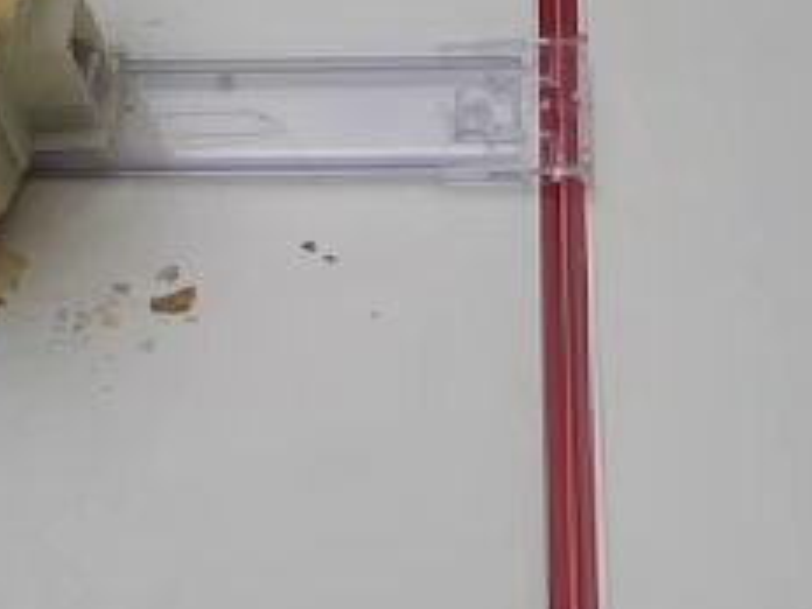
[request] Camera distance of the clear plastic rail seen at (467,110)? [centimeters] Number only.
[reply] 41.5
